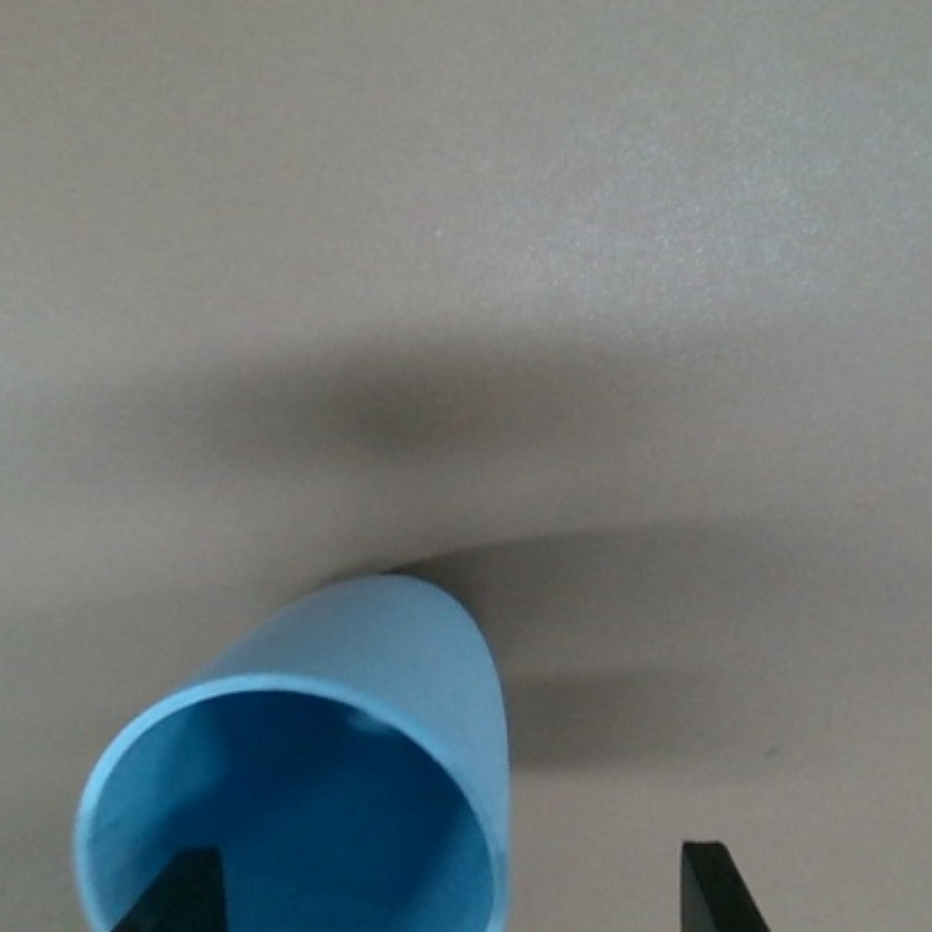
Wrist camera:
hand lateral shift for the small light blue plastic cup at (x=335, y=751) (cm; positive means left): +4.0
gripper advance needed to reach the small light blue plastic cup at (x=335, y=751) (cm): 9.4
